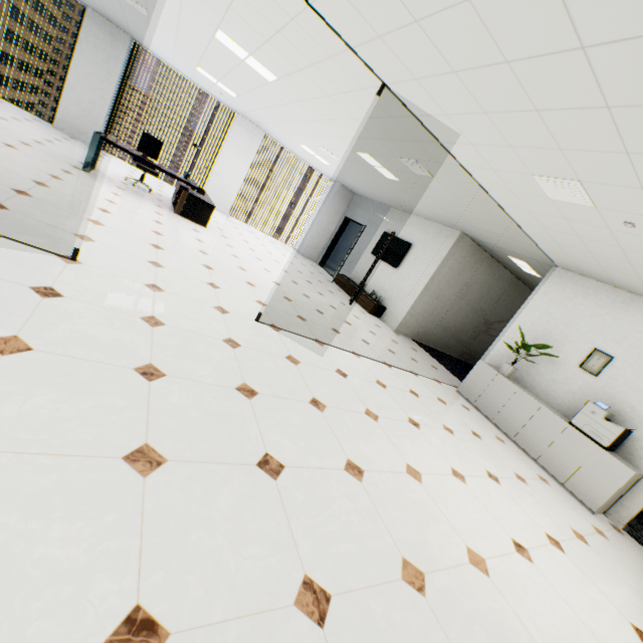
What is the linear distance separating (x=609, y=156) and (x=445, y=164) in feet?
7.40

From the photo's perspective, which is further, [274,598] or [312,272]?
[312,272]

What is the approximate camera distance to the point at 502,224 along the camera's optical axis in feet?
18.3

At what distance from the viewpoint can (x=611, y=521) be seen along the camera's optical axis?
454cm

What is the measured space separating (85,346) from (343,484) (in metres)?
2.00

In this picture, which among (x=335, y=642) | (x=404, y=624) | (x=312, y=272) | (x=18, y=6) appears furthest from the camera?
(x=18, y=6)

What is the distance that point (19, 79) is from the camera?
197 feet

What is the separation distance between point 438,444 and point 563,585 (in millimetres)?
1468

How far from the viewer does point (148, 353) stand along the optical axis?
7.97 ft

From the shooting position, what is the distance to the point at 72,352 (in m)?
2.04

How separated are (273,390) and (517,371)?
5271mm

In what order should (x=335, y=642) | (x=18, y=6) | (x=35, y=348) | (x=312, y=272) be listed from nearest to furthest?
(x=335, y=642)
(x=35, y=348)
(x=312, y=272)
(x=18, y=6)

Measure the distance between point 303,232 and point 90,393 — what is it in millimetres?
11959

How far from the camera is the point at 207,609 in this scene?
1.25 meters

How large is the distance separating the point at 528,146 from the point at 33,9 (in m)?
90.5

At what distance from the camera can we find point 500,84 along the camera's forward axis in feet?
7.96

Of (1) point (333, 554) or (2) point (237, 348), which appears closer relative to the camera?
(1) point (333, 554)

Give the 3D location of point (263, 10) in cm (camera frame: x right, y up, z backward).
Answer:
(-60, 325, -336)

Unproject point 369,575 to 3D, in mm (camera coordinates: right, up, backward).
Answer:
(261, -1389, -1760)

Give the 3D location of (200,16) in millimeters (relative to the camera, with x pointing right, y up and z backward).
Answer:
(-1684, 4242, -4473)

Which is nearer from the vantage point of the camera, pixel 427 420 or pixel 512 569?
pixel 512 569

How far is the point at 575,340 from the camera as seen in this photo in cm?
555

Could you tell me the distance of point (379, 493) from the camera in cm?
241
